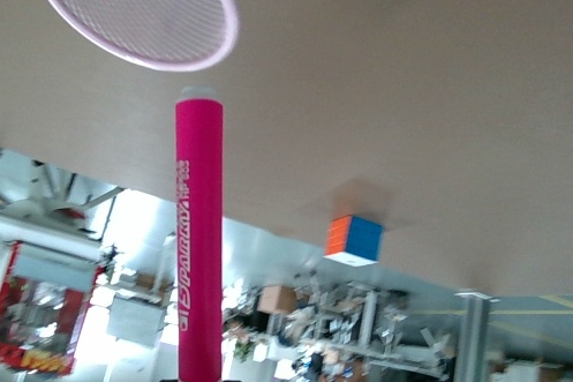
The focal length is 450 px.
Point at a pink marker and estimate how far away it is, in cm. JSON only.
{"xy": [198, 113], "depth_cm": 12.5}
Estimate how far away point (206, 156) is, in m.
0.128
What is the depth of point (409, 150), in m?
0.440
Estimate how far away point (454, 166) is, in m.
0.450
